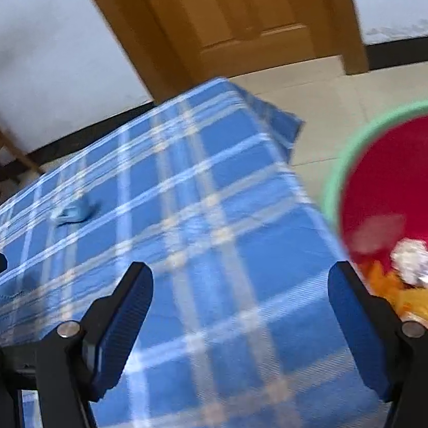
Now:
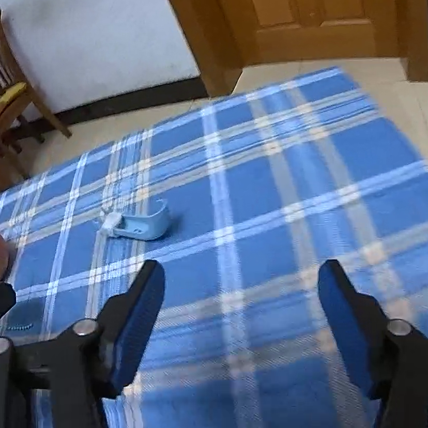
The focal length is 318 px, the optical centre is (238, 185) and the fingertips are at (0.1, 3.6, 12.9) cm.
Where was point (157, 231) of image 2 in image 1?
[82, 213]
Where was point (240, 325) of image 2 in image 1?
[125, 260]
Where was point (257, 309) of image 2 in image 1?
[136, 248]
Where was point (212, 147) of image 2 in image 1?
[123, 153]
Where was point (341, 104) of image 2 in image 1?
[214, 104]
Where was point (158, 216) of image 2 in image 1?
[82, 204]
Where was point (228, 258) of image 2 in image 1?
[123, 222]
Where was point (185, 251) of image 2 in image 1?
[99, 224]
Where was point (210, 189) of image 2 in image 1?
[118, 181]
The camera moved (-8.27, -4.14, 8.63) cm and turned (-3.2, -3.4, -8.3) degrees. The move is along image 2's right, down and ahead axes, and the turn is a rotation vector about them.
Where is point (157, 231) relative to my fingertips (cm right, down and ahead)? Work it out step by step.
Match in image 1: (82, 213)
Lens distortion: significant, but it mostly cancels in the depth
Corrected for the turn = (82, 213) rotated by (3.2, 3.4, 8.3) degrees = (104, 174)
Shift in y = 174 - 231 = -57 px
Pixels from centre = 174 - 185 = -11 px
Depth = (focal length * move down - pixels from centre * move ahead) / shift = (318 * (-4.14) - (-11) * 8.63) / (-57) = (-1316.52 - (-94.93)) / (-57) = -1221.59 / (-57) = 21.4 cm
Right of the camera ≈ -5.6 cm
Down from the camera ≈ 3.2 cm
Offset = (right, down, depth) - fingertips = (-5.6, 3.2, 21.4) - (0.1, 3.6, 12.9) = (-5.7, -0.4, 8.5) cm
Between the fingers? no
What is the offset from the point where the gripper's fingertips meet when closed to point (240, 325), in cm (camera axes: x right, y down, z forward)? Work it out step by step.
Match in image 1: (125, 260)
Lens distortion: too large to triangulate
Depth ≈ 15.9 cm
Right of the camera ≈ 0.1 cm
Down from the camera ≈ 7.5 cm
Offset = (right, down, depth) - fingertips = (0.1, 7.5, 15.9) - (0.1, 3.6, 12.9) = (0.0, 3.9, 3.0) cm
Between the fingers? no
